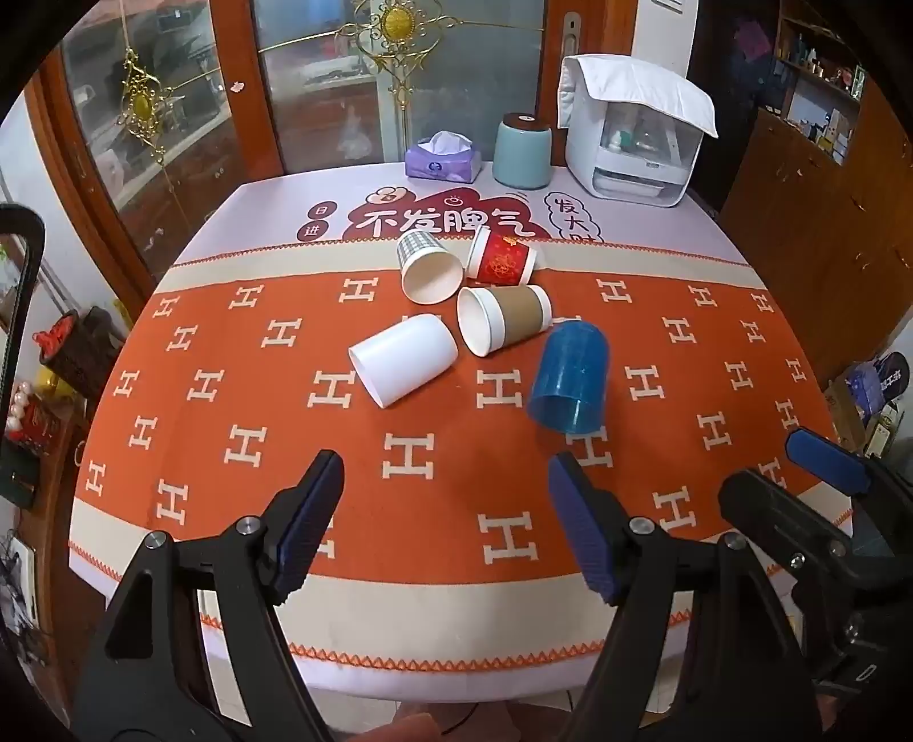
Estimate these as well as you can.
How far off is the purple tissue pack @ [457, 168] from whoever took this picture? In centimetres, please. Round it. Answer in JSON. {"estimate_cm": 60}
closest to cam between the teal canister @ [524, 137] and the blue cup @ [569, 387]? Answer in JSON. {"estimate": "blue cup"}
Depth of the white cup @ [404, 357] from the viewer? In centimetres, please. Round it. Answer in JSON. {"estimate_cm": 32}
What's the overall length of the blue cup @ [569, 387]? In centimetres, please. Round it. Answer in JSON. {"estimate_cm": 11}
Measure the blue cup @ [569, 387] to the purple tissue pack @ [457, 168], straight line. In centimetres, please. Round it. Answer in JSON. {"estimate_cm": 50}
